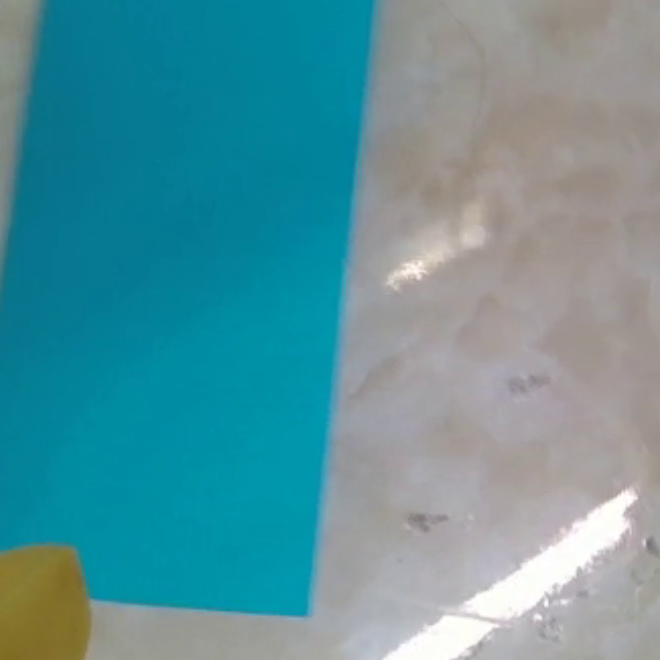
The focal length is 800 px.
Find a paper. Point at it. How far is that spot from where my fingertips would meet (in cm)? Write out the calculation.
Where the fingertips would meet: pixel (404, 588), depth ≈ 9.4 cm
Paper: pixel (165, 250), depth ≈ 23.2 cm
Forward = object depth - fingertip depth = 23.2 - 9.4 = 13.8 cm
Right of the fingertips ≈ -6.8 cm
Down from the fingertips ≈ -4.8 cm
Distance = √(forward² + right² + down²) = √(13.8² + (-6.8)² + (-4.8)²) = 16.1 cm
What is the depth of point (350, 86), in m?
0.247
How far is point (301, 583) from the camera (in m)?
0.237
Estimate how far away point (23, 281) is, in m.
0.223
